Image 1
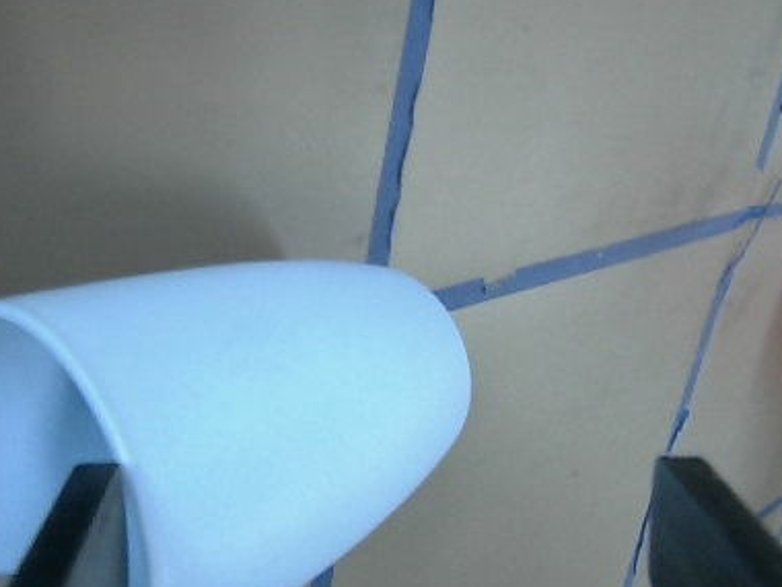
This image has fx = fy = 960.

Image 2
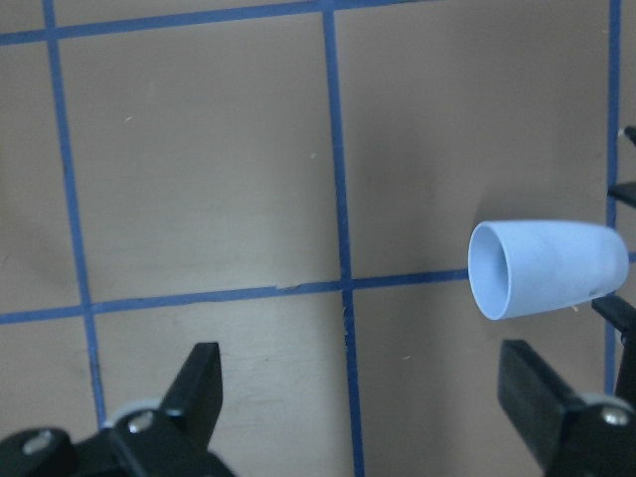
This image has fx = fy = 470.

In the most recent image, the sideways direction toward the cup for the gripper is right.
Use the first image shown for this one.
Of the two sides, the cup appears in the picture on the left.
